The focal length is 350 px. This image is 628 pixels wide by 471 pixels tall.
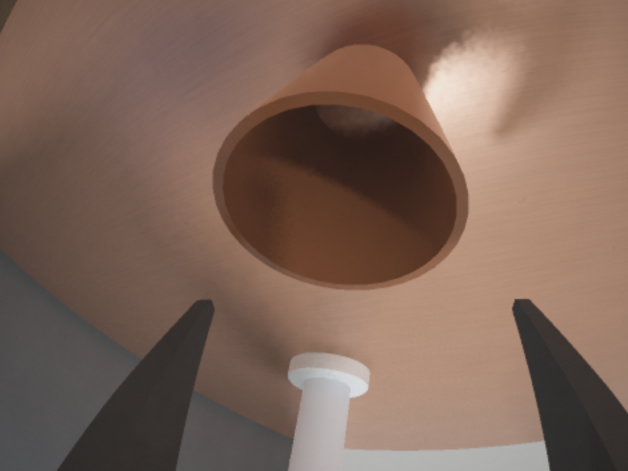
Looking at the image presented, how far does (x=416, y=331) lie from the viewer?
273 mm

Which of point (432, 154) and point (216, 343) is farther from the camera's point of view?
point (216, 343)

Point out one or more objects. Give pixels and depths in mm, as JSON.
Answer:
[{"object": "cup", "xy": [344, 176], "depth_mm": 139}]

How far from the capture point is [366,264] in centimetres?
11.4

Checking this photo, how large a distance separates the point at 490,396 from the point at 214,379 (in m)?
0.401

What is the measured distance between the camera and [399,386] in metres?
0.374

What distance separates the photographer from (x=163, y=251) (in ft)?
0.839

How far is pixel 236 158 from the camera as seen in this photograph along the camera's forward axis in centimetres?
9.0

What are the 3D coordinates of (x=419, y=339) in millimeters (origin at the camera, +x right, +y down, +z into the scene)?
(91, 90, 282)

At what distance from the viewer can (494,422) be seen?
45.8 centimetres

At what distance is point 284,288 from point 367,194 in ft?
0.479

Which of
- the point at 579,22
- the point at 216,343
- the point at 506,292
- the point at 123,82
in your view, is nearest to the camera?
the point at 579,22

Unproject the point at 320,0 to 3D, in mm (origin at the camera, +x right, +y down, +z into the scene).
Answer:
(0, -91, 113)

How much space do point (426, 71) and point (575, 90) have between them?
0.219 feet

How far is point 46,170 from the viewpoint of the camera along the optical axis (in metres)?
0.211

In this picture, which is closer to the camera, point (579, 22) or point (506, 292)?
point (579, 22)

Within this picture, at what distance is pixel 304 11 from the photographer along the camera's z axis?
0.118m

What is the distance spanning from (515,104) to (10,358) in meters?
0.584
